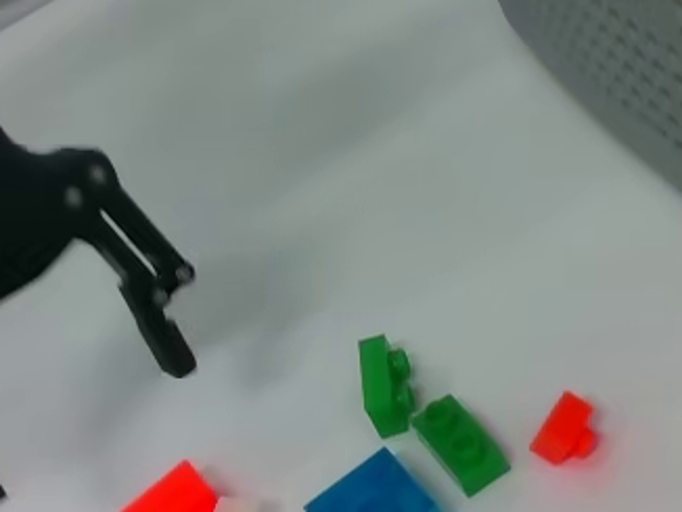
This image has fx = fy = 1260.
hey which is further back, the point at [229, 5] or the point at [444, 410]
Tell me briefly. The point at [229, 5], I'd say.
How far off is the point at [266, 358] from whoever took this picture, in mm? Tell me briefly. Around 461 millimetres.
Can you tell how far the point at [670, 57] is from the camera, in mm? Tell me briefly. Looks like 366 millimetres.
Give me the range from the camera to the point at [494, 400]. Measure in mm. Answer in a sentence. The camera is 405 millimetres from the point at [494, 400].
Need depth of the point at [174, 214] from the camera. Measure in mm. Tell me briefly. 550 millimetres, roughly.
